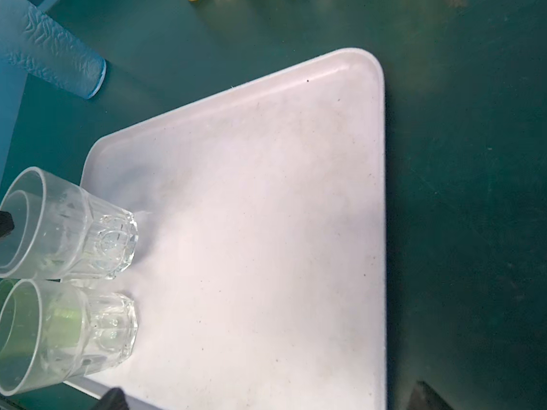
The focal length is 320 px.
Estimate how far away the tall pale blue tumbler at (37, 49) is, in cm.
39.7
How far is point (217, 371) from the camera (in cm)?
25.0
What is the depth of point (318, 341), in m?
0.210
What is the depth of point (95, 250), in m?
0.303
